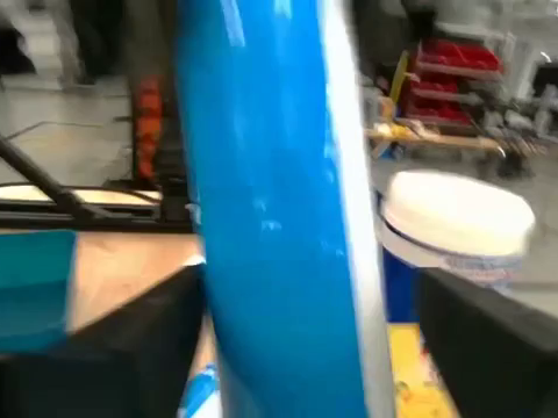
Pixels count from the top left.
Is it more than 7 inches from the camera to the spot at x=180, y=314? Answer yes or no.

no

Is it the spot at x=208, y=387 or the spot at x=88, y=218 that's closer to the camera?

the spot at x=208, y=387

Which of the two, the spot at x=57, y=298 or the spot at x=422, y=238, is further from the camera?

the spot at x=57, y=298

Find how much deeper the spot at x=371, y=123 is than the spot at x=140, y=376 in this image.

86.7 inches

